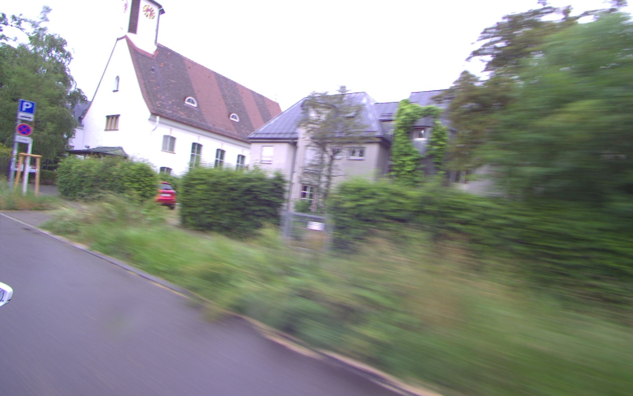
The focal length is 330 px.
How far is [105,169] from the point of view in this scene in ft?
51.1

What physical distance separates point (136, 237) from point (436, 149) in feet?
48.7

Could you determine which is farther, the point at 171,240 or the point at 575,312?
the point at 171,240

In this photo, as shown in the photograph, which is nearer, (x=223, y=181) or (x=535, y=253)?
(x=535, y=253)

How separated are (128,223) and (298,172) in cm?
1463

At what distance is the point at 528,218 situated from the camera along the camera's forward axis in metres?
6.01

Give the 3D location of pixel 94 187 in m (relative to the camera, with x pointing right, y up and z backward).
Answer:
(-11.18, 0.93, -16.27)

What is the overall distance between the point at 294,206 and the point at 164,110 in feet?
45.3

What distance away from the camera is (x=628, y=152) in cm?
568

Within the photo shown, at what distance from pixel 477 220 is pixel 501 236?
50 cm

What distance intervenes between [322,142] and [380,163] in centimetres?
394

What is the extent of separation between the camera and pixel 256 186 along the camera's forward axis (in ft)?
32.8

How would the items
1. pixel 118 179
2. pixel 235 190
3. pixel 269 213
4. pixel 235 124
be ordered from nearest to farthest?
pixel 269 213 < pixel 235 190 < pixel 118 179 < pixel 235 124

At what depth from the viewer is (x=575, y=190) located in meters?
6.20

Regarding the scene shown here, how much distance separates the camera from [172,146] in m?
27.7

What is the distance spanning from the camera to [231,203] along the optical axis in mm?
10523

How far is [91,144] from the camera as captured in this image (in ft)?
100

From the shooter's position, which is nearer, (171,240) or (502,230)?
(502,230)

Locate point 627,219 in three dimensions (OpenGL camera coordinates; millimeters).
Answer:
(5152, -206, -5418)

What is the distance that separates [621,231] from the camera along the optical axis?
17.5ft

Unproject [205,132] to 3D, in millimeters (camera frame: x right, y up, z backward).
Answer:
(-10091, 6451, -29175)

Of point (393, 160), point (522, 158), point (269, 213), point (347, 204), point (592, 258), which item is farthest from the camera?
point (393, 160)

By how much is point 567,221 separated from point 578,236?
0.36 meters
